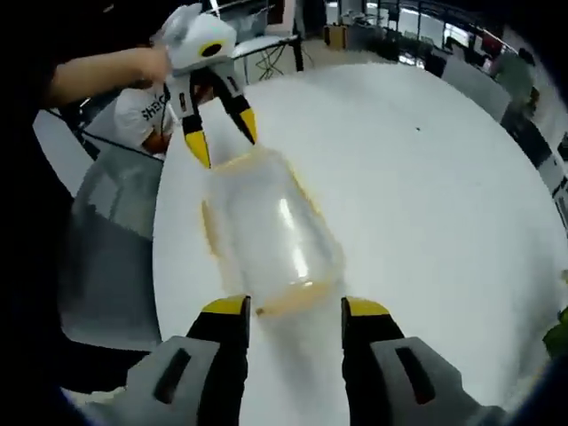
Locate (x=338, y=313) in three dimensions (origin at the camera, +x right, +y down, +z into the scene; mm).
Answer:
(54, 110, 187)

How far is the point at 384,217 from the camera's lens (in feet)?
0.769

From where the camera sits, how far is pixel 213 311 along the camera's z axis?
84mm

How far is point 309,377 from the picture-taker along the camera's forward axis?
15.3cm

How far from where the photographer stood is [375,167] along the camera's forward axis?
27.9 centimetres

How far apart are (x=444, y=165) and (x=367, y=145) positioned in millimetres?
161

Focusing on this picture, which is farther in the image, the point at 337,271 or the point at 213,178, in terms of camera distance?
the point at 213,178

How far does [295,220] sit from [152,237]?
30.9 cm

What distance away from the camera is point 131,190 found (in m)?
0.322

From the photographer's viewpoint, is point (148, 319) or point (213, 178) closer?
point (148, 319)

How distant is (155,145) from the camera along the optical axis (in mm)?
595

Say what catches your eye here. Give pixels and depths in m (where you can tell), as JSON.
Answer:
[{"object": "container", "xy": [266, 232], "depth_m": 0.254}, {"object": "grey mesh chair", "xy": [106, 240]}, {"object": "white shirt", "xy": [142, 111]}]

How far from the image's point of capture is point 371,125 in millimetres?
335

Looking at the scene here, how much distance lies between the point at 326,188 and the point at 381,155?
12.5 cm

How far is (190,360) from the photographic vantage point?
0.144 feet

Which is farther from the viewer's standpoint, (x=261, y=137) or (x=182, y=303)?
(x=261, y=137)

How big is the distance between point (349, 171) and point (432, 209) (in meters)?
0.147

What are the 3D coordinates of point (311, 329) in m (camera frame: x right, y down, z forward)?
(0.024, 0.128, 0.183)
